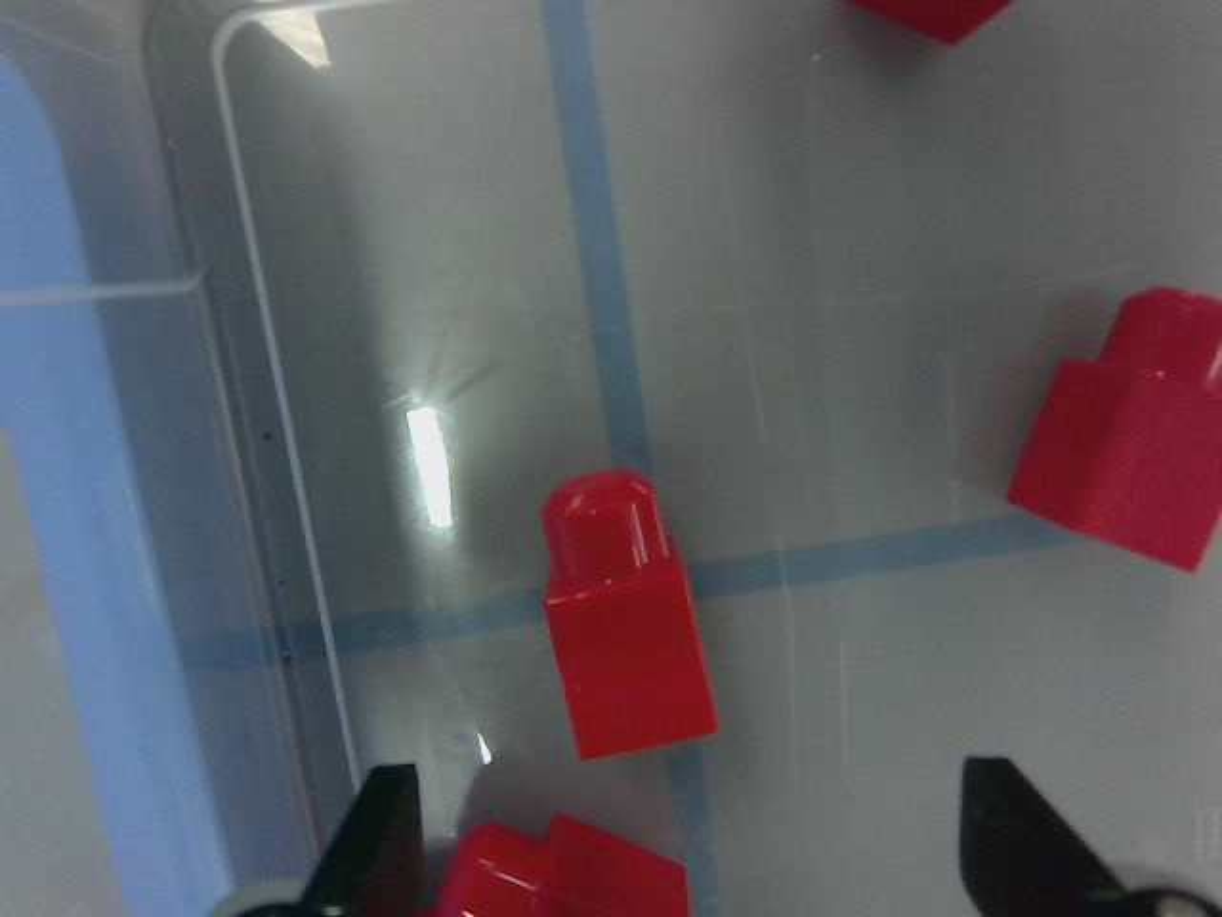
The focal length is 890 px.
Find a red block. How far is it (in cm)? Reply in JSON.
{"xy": [621, 612], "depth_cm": 18.5}
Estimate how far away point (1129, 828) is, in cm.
24.1
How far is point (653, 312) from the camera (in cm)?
21.1
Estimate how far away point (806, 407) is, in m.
0.22
